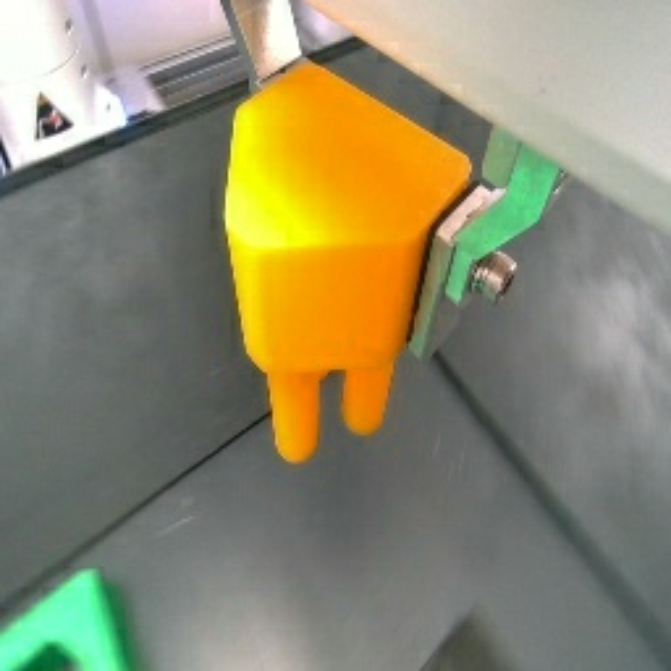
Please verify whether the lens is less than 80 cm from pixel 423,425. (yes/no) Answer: Yes
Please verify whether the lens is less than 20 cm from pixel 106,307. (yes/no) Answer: No
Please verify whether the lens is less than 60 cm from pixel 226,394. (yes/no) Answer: Yes
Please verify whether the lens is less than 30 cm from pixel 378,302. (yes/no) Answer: Yes
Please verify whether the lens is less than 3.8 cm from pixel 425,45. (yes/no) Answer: No
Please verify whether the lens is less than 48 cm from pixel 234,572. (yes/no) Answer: Yes
